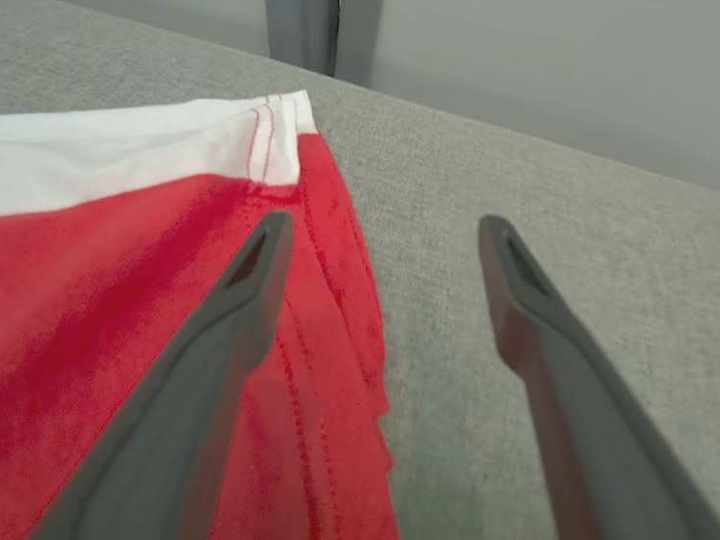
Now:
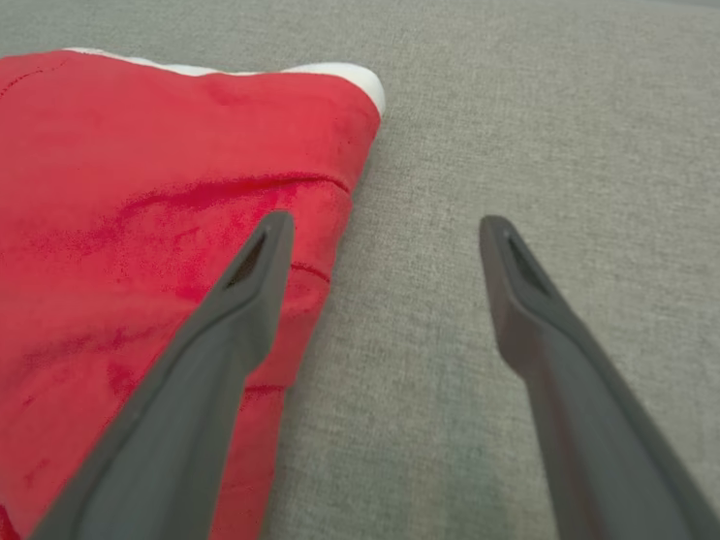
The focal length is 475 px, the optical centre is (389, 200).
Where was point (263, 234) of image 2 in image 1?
on the gripper
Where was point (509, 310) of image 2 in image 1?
on the gripper
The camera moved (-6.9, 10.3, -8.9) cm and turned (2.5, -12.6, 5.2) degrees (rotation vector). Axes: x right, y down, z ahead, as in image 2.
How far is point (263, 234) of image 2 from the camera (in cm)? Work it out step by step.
In image 1: it moves with the camera, so can't triangulate
Estimated depth: about 9.6 cm
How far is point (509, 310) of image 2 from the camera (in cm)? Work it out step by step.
In image 1: it moves with the camera, so can't triangulate
Estimated depth: about 8.3 cm
